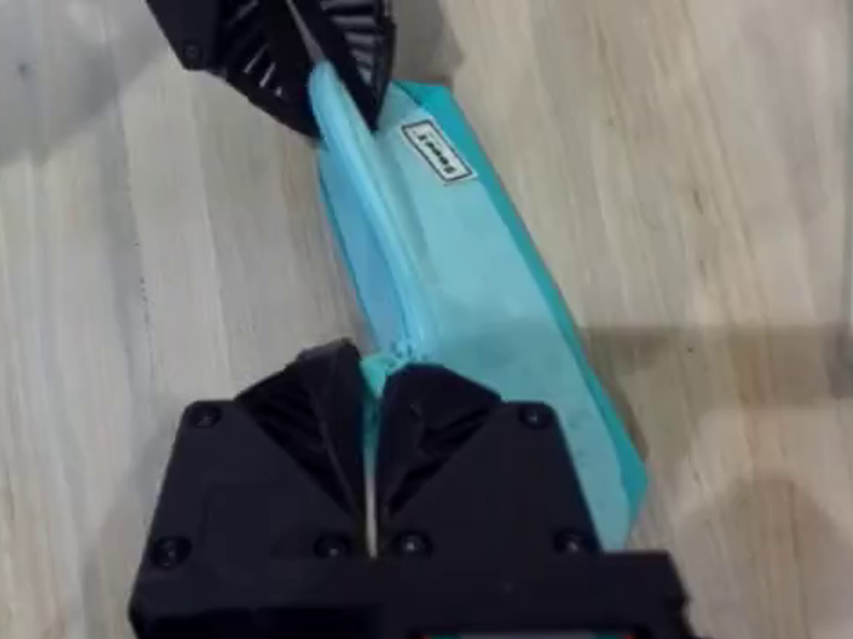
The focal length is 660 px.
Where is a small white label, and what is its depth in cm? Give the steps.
Location: (431, 143)
Endpoints: (414, 123), (460, 179)
Size in the image = √((460 - 414)² + (179 - 123)²) = 72 px
True size ≈ 3.1 cm
Depth = focal length × true size / size in the image = 660 × 3.1 / 72 = 28.4 cm
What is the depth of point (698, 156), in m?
0.29
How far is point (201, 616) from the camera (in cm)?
9.6
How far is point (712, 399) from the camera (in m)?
0.29
